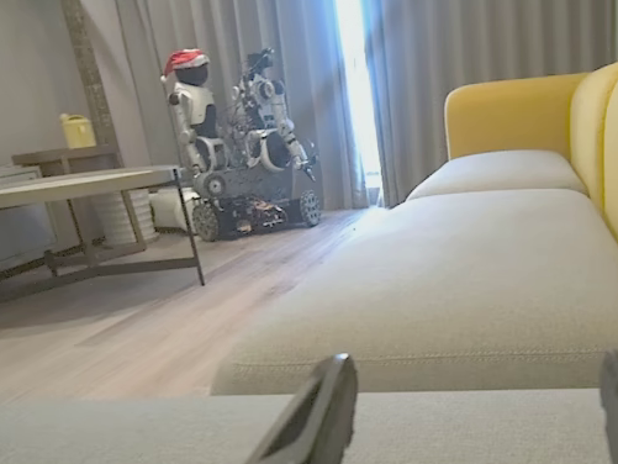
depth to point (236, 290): 245cm
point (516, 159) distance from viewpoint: 232cm
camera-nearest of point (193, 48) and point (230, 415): Point (230, 415)
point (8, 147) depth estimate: 338cm
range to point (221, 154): 391cm
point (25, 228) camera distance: 298cm
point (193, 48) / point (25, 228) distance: 174cm
